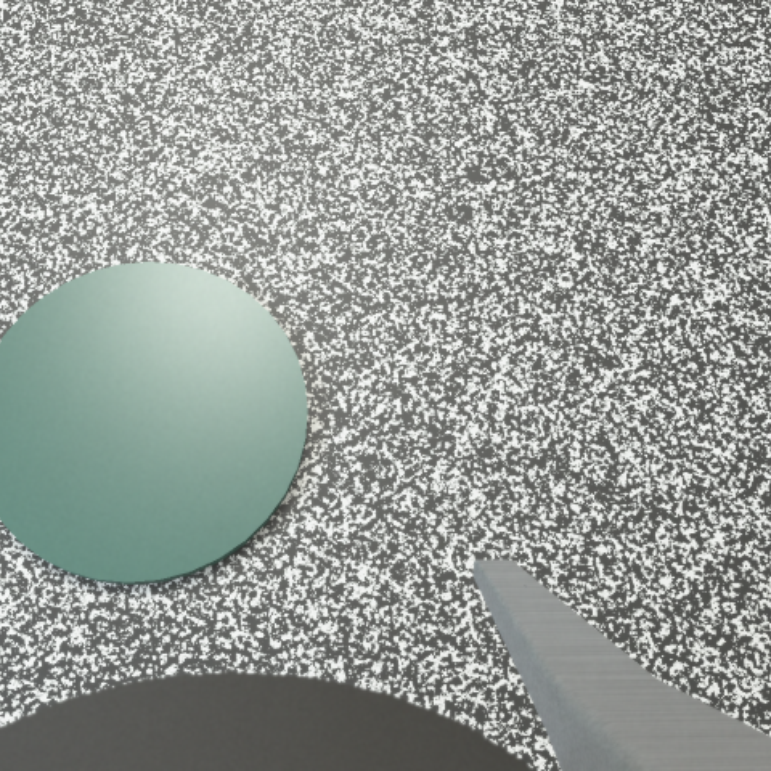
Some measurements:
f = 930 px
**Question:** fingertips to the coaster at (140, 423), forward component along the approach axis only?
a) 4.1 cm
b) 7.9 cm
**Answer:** b

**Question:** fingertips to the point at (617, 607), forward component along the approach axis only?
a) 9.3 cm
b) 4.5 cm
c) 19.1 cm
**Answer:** b

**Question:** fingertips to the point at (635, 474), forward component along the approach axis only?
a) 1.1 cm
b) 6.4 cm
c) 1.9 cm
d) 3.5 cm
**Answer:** b

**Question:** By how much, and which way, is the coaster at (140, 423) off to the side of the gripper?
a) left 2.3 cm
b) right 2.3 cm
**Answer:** a

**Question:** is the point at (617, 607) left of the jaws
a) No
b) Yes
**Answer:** a

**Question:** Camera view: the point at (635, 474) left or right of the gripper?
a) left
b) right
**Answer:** b

